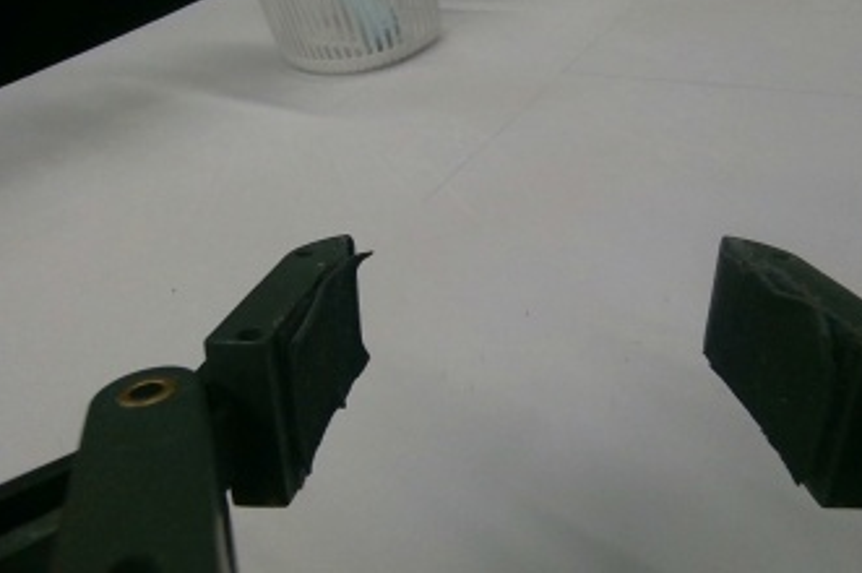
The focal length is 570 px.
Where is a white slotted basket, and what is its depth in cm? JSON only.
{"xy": [350, 3], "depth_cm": 34.8}
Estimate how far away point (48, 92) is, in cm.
45.6
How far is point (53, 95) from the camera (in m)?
0.447
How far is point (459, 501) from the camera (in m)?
0.147
